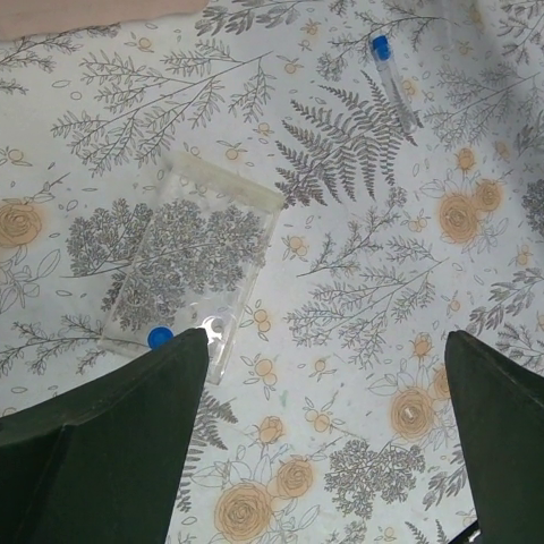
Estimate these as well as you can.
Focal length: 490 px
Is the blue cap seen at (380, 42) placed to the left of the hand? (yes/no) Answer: No.
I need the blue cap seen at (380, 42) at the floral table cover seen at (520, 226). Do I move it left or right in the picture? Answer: Right.
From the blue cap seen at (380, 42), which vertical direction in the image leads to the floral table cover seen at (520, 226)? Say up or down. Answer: Down.
